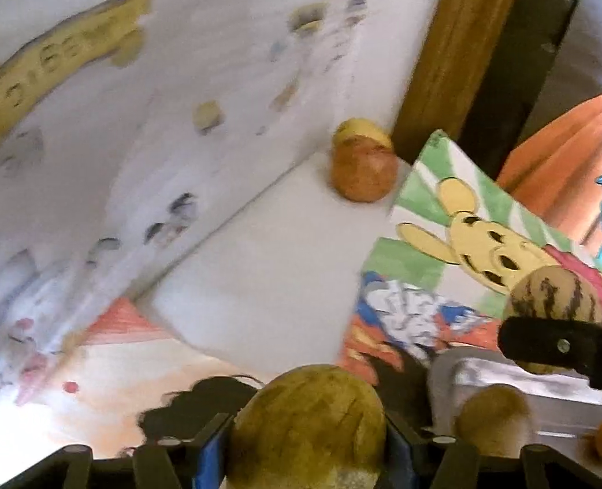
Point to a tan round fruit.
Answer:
(493, 421)

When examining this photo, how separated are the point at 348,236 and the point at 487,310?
0.417 ft

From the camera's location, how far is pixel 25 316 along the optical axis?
11.3cm

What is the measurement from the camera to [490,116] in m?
0.622

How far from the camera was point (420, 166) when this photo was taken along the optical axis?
445 mm

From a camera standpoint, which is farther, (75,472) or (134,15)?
(134,15)

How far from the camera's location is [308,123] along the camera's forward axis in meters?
0.397

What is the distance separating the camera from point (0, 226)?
0.293 feet

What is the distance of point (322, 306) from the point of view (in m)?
0.275

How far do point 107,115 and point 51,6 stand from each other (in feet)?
0.138

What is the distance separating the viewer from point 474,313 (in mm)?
296

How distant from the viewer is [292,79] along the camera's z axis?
0.238 m

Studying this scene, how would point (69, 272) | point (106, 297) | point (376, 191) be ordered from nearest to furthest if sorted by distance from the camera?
point (69, 272)
point (106, 297)
point (376, 191)

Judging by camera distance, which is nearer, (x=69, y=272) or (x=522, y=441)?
(x=69, y=272)

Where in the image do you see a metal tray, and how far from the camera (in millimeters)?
(568, 409), 244 millimeters

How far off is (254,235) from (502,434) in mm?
217

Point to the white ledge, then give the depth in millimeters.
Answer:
[256, 276], 283 millimeters

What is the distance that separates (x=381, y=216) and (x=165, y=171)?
0.820 feet

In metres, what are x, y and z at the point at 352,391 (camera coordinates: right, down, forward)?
(0.015, 0.043, 0.120)

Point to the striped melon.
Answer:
(557, 297)

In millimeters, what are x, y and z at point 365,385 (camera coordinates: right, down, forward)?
(20, 43, 126)

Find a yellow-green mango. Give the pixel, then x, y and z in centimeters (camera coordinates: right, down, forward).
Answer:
(305, 450), at (0.1, 5.4, 10.5)
